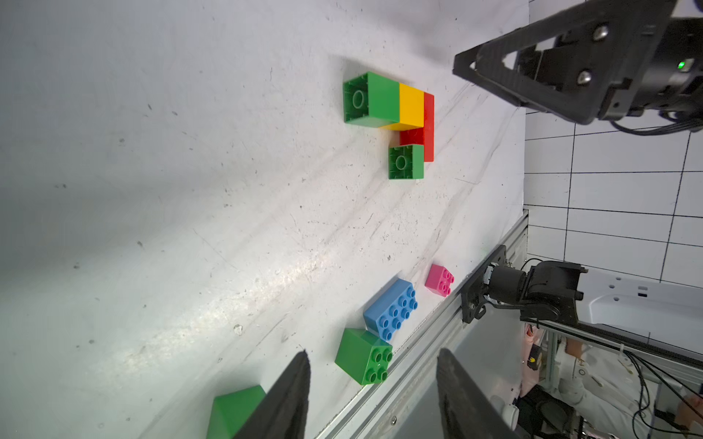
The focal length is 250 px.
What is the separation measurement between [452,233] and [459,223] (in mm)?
25

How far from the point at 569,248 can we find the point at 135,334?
0.81 m

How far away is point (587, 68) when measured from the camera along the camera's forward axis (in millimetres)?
154

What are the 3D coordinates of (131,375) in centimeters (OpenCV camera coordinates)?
(-12.7, 7.9, 13.5)

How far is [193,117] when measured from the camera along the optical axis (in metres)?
0.14

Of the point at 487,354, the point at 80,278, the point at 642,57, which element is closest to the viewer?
the point at 80,278

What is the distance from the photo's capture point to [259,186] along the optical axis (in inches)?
6.76

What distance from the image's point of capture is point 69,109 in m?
0.11

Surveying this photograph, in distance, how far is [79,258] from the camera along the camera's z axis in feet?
0.38

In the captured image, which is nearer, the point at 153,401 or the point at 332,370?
the point at 153,401

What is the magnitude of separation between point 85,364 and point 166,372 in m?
0.04

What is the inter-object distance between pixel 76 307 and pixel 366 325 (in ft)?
0.71

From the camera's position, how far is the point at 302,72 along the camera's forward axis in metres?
0.18

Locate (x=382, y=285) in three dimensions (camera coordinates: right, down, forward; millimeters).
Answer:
(22, 69, 280)

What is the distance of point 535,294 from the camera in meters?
0.41

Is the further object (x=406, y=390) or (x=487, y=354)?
(x=487, y=354)

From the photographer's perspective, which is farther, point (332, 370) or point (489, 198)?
point (489, 198)

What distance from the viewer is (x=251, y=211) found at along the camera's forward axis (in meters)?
0.17

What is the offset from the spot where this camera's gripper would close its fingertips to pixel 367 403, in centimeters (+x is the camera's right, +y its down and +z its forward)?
(0.4, 14.6, 18.8)

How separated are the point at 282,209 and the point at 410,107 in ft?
0.48

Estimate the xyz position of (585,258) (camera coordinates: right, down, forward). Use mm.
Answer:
(547, 86, 610)

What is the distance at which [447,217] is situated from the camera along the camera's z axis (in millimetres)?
370

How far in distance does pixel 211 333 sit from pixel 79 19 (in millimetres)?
163

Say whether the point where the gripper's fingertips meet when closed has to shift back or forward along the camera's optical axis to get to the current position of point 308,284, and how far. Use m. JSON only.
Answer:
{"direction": "forward", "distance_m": 0.115}

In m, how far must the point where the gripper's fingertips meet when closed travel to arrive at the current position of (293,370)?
0.03

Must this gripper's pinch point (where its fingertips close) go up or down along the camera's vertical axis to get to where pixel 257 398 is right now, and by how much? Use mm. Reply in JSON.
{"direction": "down", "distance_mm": 67}

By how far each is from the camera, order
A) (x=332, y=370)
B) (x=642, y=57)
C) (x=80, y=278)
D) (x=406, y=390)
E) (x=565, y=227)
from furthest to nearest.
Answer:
(x=565, y=227) > (x=332, y=370) > (x=642, y=57) > (x=80, y=278) > (x=406, y=390)
